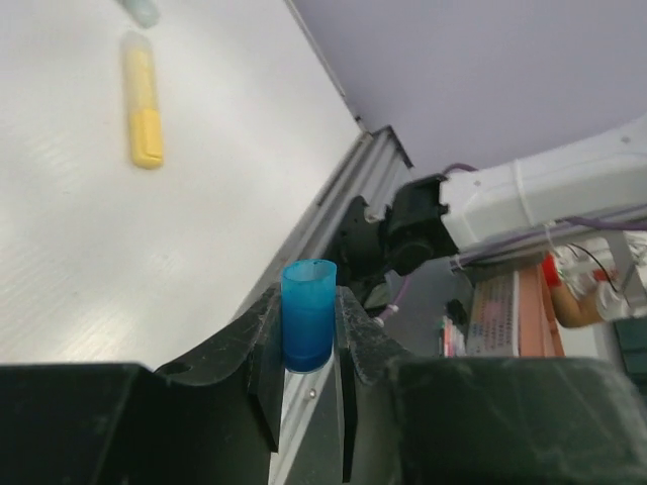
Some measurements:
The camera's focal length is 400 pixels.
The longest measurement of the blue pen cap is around 0.036 m.
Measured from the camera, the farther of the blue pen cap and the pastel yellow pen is the pastel yellow pen.
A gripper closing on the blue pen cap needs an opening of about 0.014 m.
